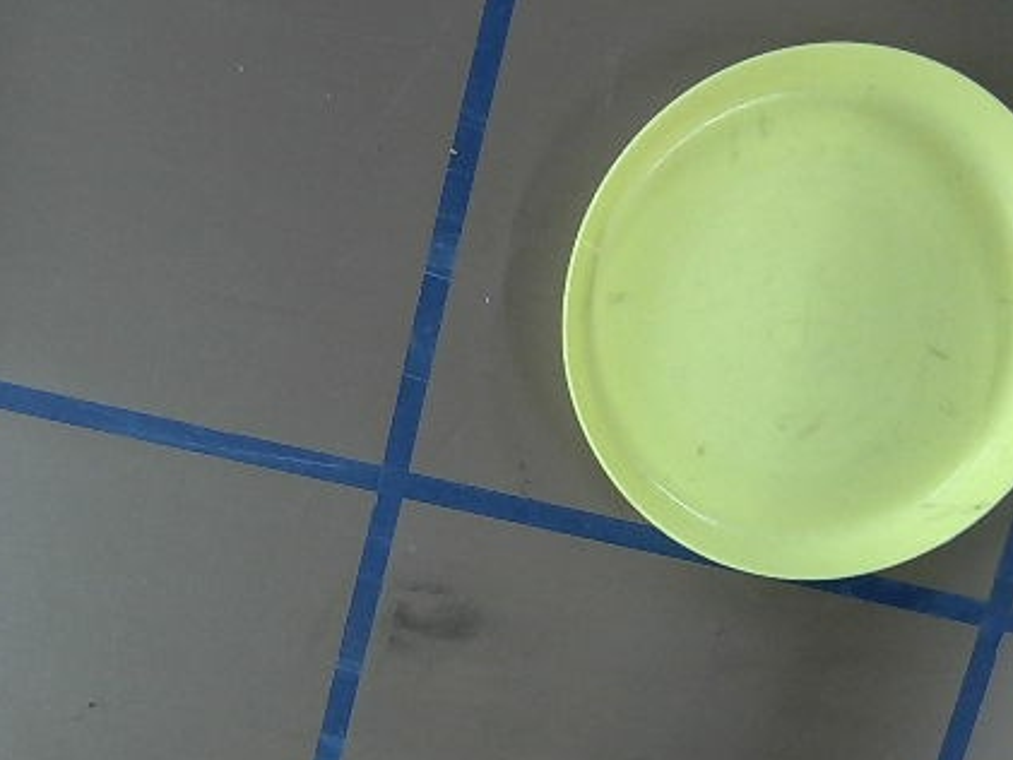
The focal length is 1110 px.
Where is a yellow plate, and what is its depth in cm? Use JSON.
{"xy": [824, 309], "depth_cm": 40.4}
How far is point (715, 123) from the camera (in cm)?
39.0
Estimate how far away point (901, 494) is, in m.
0.413
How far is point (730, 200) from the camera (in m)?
0.396
